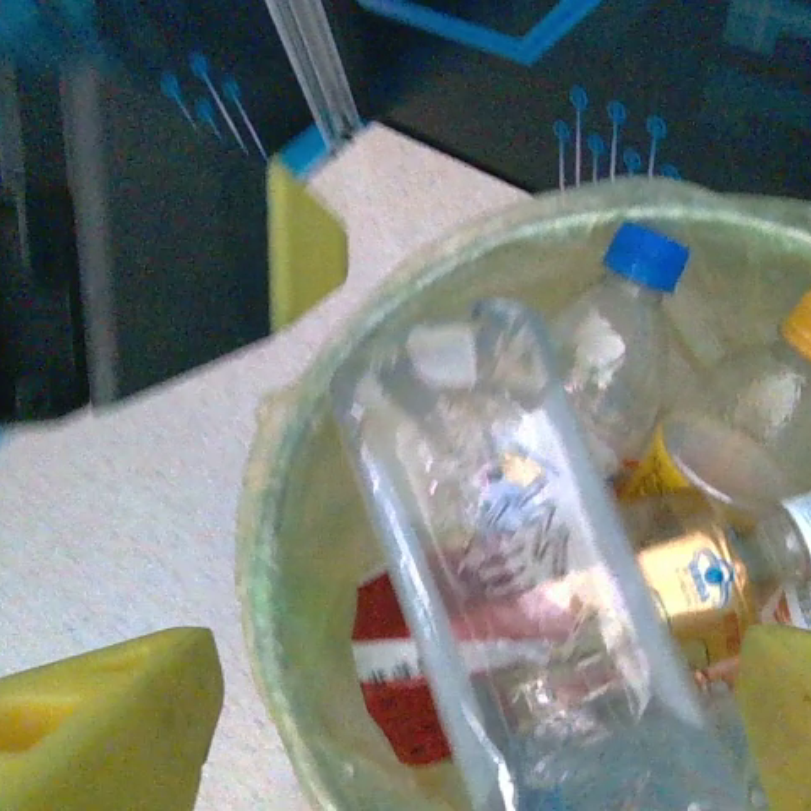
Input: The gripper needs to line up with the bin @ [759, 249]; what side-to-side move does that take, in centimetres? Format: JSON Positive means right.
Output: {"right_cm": 11.1}
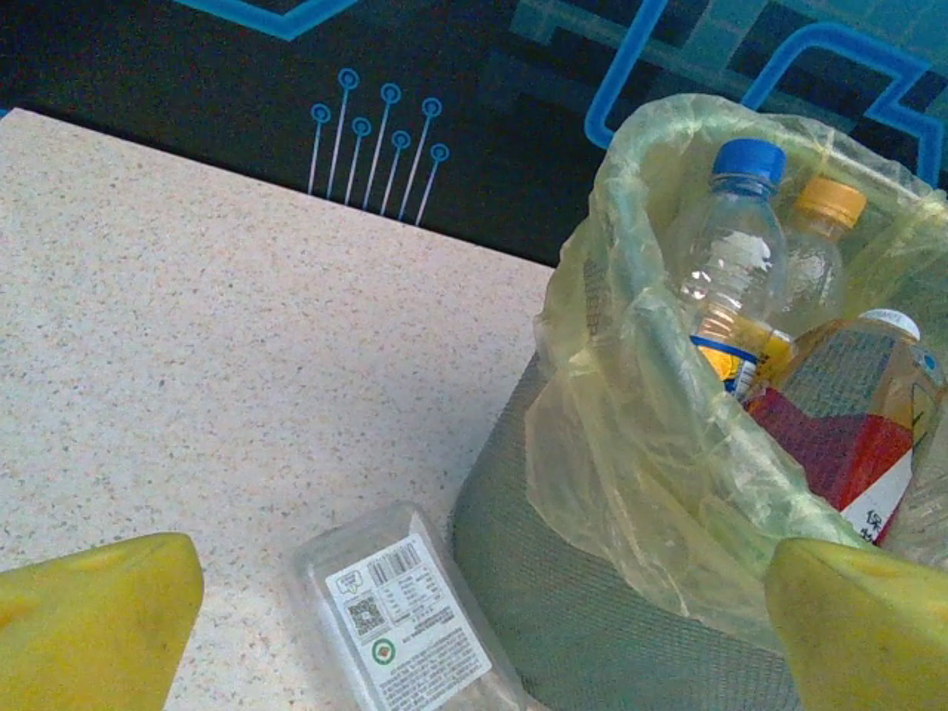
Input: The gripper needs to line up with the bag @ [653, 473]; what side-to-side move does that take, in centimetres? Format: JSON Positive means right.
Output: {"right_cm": 5.0}
